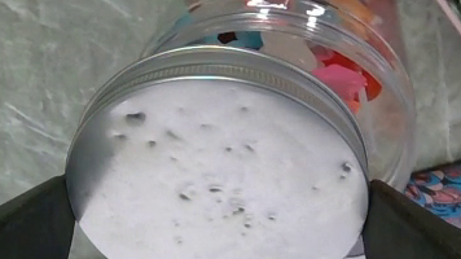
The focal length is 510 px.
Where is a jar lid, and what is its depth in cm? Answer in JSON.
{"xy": [216, 167], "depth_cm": 13.0}
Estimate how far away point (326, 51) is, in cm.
13.6
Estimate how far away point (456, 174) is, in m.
0.26
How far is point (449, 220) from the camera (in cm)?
28.6
